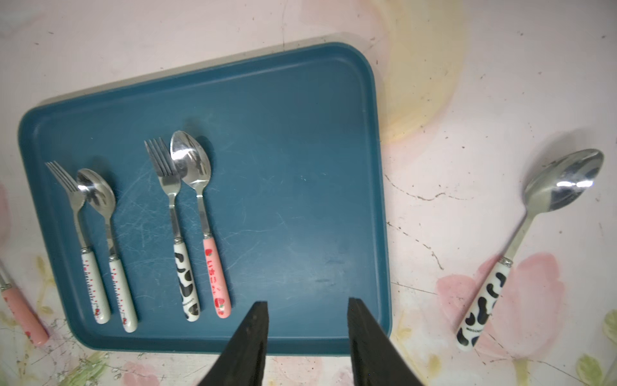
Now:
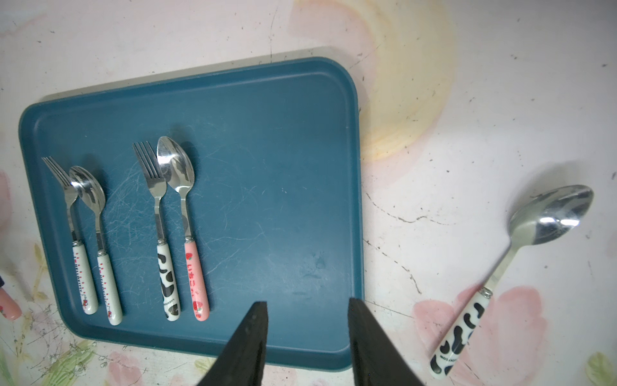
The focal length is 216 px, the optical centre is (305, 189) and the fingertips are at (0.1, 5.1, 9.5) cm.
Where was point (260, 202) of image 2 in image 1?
[279, 192]
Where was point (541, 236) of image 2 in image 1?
[555, 202]
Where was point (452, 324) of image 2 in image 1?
[475, 296]
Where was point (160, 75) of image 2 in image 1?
[170, 70]
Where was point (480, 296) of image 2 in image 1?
[501, 266]
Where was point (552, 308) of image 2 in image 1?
[568, 271]
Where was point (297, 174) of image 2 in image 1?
[316, 161]
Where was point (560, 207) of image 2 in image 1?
[575, 171]
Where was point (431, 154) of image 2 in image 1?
[446, 132]
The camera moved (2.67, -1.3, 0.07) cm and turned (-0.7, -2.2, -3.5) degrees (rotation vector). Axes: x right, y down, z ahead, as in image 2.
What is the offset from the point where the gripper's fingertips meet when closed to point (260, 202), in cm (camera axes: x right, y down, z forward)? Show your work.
Same point in image 1: (279, 192)
Lens distortion: small
With the camera's turn undone = (279, 192) rotated by (0.7, 2.2, 3.5) degrees = (287, 188)
Parallax in x = 287 - 260 = 27 px
Pixels from centre = 287 - 305 = -18 px
Depth = (focal length · move right - pixels from centre · move ahead) / parallax = (216 · 2.67 - (-18) · 0.07) / 27 = (576.72 - (-1.26)) / 27 = 577.98 / 27 = 21.4 cm
Right of the camera = (x - centre x) · depth / focal length = (260 - 305) · 21.4 / 216 = -4.5 cm
Down from the camera = (y - centre y) · depth / focal length = (202 - 189) · 21.4 / 216 = 1.3 cm
Offset = (right, down, depth) - fingertips = (-4.5, 1.3, 21.4) - (0.1, 5.1, 9.5) = (-4.6, -3.8, 11.9) cm
Is that point where the fingertips would close? no
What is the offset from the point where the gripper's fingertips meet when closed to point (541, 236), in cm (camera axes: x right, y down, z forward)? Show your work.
Same point in image 1: (555, 202)
Lens distortion: small
With the camera's turn undone = (555, 202) rotated by (0.7, 2.2, 3.5) degrees = (574, 216)
Parallax in x = 574 - 541 = 33 px
Pixels from centre = 574 - 305 = 269 px
Depth = (focal length · move right - pixels from centre · move ahead) / parallax = (216 · 2.67 - 269 · 0.07) / 33 = (576.72 - 18.83) / 33 = 557.89 / 33 = 16.9 cm
Right of the camera ≈ 18.5 cm
Down from the camera ≈ 3.4 cm
Offset = (right, down, depth) - fingertips = (18.5, 3.4, 16.9) - (0.1, 5.1, 9.5) = (18.4, -1.7, 7.4) cm
Is that point where the fingertips would close? no
